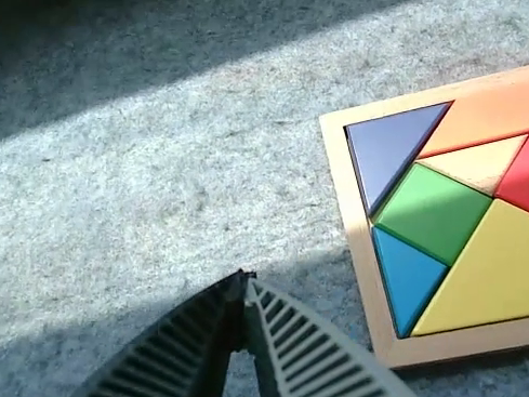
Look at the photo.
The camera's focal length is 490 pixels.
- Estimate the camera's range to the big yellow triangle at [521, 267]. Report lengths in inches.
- 7.6 inches
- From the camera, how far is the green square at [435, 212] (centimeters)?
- 21.0 centimeters
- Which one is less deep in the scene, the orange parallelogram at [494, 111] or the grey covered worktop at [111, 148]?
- the orange parallelogram
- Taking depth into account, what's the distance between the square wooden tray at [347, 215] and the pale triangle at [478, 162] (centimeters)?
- 6.2 centimeters
